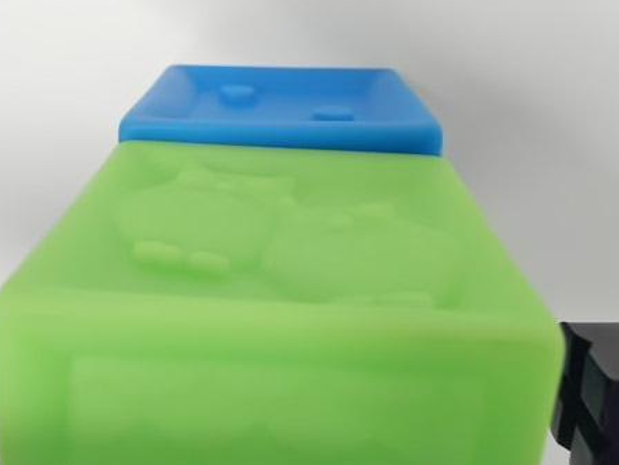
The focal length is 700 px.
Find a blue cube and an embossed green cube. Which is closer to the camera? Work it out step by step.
Blue cube: at (324, 108), depth ~ 12.3 cm
Embossed green cube: at (238, 315), depth ~ 6.9 cm
Comparison: 6.9 < 12.3
Answer: embossed green cube
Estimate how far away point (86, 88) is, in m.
0.166
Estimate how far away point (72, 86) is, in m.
0.166
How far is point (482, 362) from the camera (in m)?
0.069
